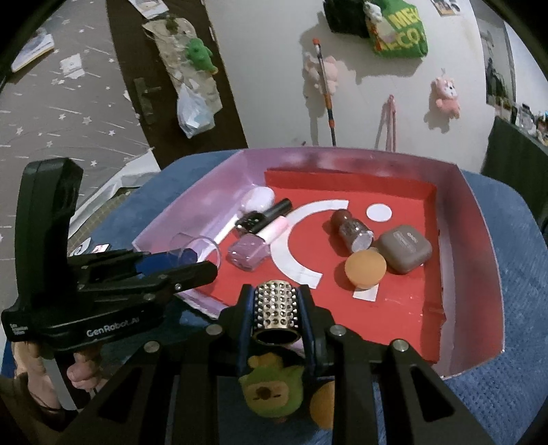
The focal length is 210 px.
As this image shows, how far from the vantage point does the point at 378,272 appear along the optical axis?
161 mm

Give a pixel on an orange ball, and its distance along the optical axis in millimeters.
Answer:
(323, 404), 102 millimeters

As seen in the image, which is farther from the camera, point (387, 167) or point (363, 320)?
point (387, 167)

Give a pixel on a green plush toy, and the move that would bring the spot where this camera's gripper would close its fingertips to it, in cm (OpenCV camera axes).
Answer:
(272,390), offset (-0.2, 5.7, -2.5)

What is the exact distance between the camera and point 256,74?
3.580ft

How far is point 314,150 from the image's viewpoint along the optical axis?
26.3 cm

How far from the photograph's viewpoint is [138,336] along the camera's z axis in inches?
7.18

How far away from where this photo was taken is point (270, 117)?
1.32m

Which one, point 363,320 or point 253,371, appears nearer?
point 253,371

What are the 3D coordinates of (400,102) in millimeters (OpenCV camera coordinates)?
(747, -807, 889)

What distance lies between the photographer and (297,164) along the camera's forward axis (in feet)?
0.95

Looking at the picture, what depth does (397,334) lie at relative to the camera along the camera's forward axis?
13.2 centimetres

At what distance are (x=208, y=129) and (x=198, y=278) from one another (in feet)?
3.67

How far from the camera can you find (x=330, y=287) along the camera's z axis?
0.603ft

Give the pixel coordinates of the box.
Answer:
(479, 240)

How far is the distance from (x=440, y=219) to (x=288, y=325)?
22.9cm

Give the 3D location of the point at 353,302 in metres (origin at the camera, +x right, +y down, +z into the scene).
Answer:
(0.068, 0.056, 0.167)

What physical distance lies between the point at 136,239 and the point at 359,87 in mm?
1336

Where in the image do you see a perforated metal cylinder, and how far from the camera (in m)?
(275,308), 0.100 m

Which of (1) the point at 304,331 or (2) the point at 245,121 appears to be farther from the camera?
(2) the point at 245,121

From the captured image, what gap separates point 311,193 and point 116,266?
0.26 m
